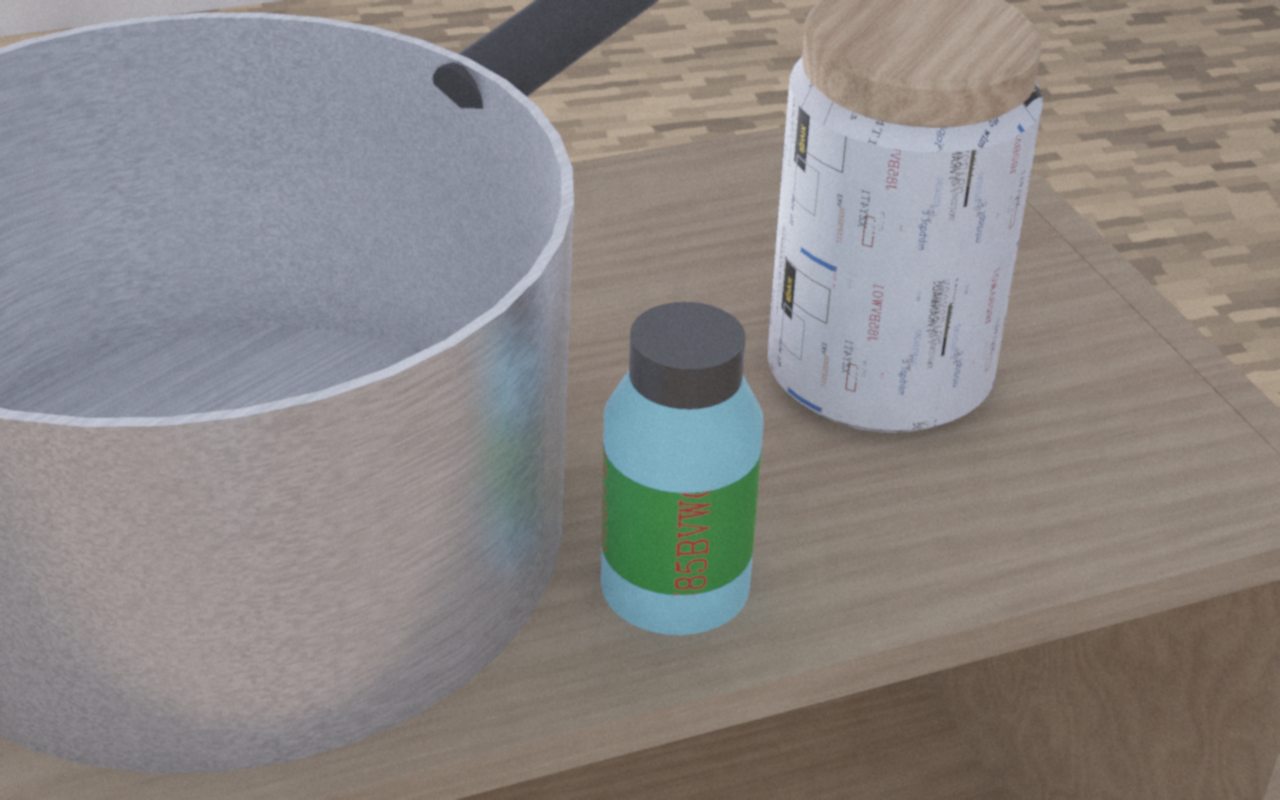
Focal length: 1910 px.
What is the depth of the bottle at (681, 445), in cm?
54.1
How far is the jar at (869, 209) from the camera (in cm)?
56.8
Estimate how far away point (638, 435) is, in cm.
49.7
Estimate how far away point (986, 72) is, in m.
0.533
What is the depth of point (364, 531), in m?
0.455
